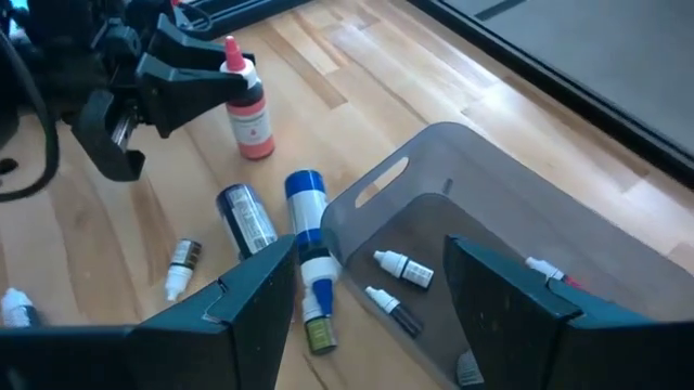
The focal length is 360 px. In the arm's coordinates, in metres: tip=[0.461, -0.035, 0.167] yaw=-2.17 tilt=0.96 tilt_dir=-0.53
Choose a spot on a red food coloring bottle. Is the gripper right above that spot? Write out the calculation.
Red food coloring bottle: at (248, 114)
Spot straight below the gripper: (382, 358)
Error right in the image ~ -0.105 m
Error up in the image ~ 0.180 m
Image right, in the arm's axes = (cos(yaw), sin(yaw)) = (cos(-2.17), sin(-2.17)) = (-0.564, -0.826)
Image up, in the arm's axes = (-sin(yaw), cos(yaw)) = (0.826, -0.564)
Move = error right * image right + error up * image up = -0.105 * (-0.564, -0.826) + 0.180 * (0.826, -0.564) = (0.208, -0.015) m
Goal = tip + move = (0.461, -0.035) + (0.208, -0.015) = (0.669, -0.050) m
Length of the move = sqrt(0.208**2 + (-0.015)**2) = 0.209 m
Lined up (within 0.02 m)? 0.209 >= 0.02, so no
